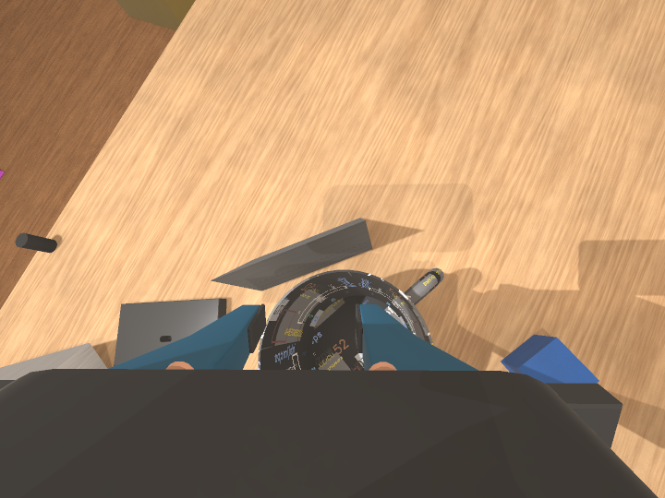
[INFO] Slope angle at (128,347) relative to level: 0 deg
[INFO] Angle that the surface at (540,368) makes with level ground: 0 deg
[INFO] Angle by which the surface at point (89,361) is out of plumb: 0 deg
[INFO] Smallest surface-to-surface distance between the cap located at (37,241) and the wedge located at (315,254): 24.2 cm
